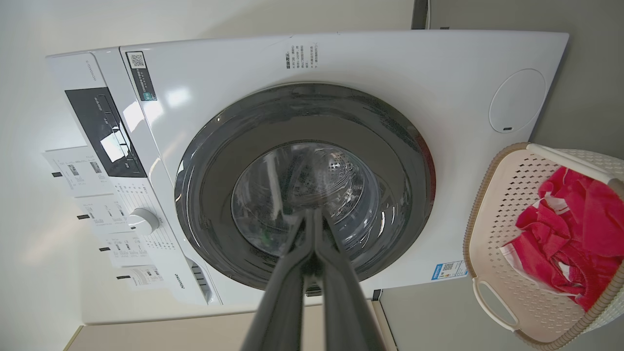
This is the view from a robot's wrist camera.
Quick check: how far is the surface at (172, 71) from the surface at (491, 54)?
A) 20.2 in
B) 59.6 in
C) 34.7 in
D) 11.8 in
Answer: A)
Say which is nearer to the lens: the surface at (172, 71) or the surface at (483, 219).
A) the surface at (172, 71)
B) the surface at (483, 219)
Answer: A)
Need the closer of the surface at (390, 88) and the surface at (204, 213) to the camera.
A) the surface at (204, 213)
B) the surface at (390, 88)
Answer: B)
